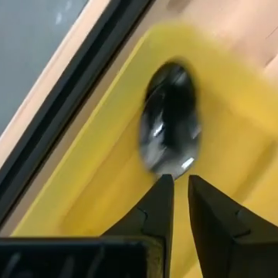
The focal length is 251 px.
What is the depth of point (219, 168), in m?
0.192
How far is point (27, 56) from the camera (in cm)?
102.8
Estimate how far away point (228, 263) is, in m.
0.061
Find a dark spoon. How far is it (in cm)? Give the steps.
Pixel: (171, 131)
Edges: (140, 120), (198, 120)
Apparent span = 198 - 140 = 58 px
Actual span ≈ 4.3 cm
Distance from the camera = focal length × actual span / apparent span = 251 × 4.3 / 58 = 18.6 cm
